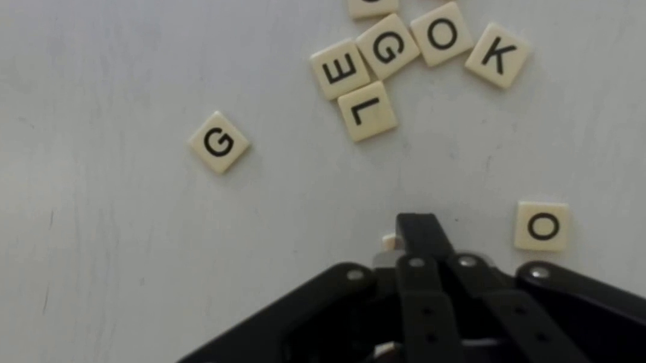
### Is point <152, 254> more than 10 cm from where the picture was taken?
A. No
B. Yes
B

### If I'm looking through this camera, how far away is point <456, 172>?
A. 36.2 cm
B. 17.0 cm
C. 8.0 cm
B

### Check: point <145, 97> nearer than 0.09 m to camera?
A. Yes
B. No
B

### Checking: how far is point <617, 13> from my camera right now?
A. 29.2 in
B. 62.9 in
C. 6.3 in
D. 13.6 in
C

